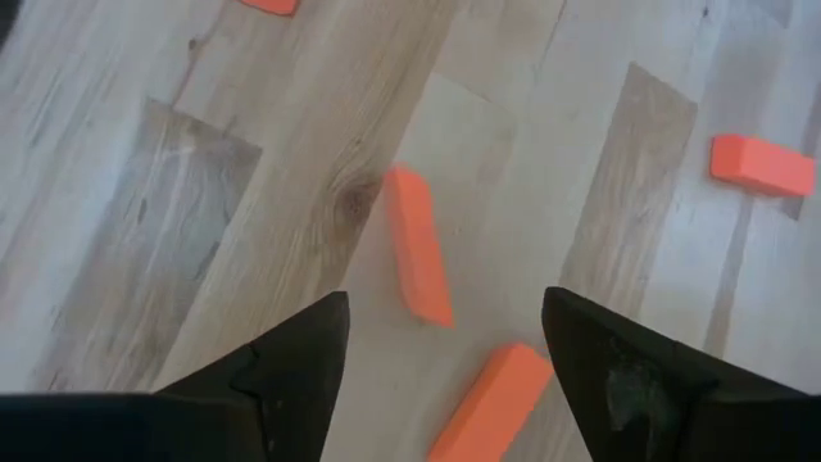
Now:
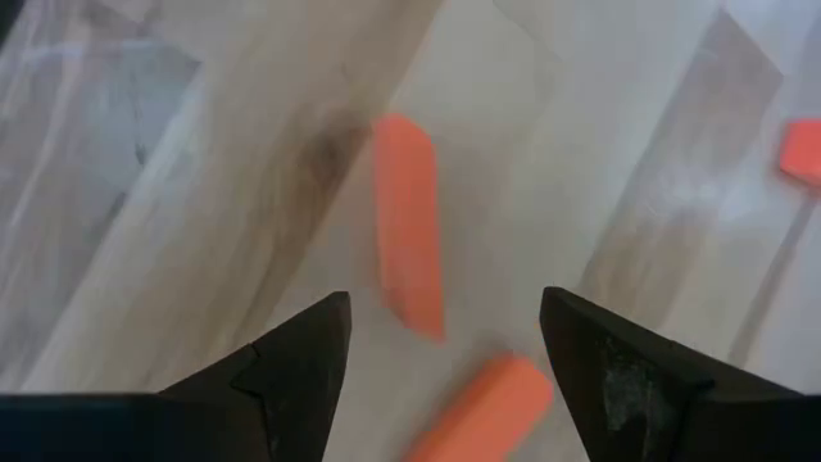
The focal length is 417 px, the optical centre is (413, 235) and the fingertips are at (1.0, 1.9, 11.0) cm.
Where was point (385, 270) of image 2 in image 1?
[404, 280]
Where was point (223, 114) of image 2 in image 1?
[279, 182]
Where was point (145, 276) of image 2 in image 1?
[233, 300]
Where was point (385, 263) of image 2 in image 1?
[403, 274]
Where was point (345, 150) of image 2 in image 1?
[366, 198]
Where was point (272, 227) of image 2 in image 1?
[319, 258]
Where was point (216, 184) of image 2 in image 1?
[277, 230]
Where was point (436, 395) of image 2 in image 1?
[454, 383]
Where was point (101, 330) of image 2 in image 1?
[205, 342]
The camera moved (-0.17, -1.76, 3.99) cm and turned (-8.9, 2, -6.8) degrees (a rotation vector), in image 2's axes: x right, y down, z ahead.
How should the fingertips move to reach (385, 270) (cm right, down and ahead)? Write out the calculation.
Same point in image 1: (404, 280)
Lens distortion: small
Without the rotation = (404, 280) rotated by (8.9, -2, 6.8) degrees = (388, 213)
Disparity in y = 213 - 270 = -57 px
Pixels from centre = 213 - 235 = -22 px
Depth = (focal length × move down - pixels from centre × move ahead) / disparity = (417 × (-1.76) - (-22) × 3.99) / (-57) = (-733.92 - (-87.78)) / (-57) = -646.14 / (-57) = 11.3 cm
Right of the camera = (x - centre x) × depth / focal length = (385 - 413) × 11.3 / 417 = -0.8 cm
Down from the camera = (y - centre y) × depth / focal length = (270 - 235) × 11.3 / 417 = 0.9 cm
Offset = (right, down, depth) - fingertips = (-0.8, 0.9, 11.3) - (1.0, 1.9, 11.0) = (-1.8, -1.0, 0.3) cm
Between the fingers? maybe
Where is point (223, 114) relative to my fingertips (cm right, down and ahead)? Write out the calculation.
Same point in image 1: (279, 182)
Lens distortion: small
Without the rotation = (279, 182) rotated by (8.9, -2, 6.8) degrees = (269, 96)
Disparity in x = 269 - 223 = 46 px
Pixels from centre = 269 - 413 = -144 px
Depth = (focal length × move right - pixels from centre × move ahead) / disparity = (417 × (-0.17) - (-144) × 3.99) / 46 = (-70.89 - (-574.56)) / 46 = 503.67 / 46 = 10.9 cm
Right of the camera = (x - centre x) × depth / focal length = (223 - 413) × 10.9 / 417 = -5.0 cm
Down from the camera = (y - centre y) × depth / focal length = (114 - 235) × 10.9 / 417 = -3.2 cm
Offset = (right, down, depth) - fingertips = (-5.0, -3.2, 10.9) - (1.0, 1.9, 11.0) = (-6.0, -5.1, -0.1) cm
Between the fingers? no
